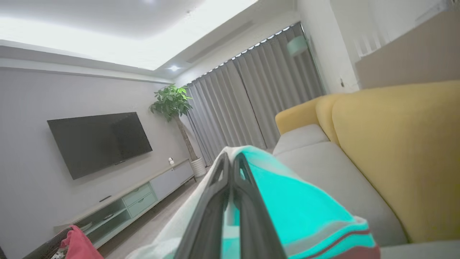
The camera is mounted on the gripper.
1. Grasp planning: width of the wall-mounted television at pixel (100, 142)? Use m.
Approx. 0.72m.
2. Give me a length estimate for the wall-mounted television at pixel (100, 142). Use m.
Approx. 1.18m.
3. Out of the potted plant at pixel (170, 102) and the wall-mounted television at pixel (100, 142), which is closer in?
The wall-mounted television.
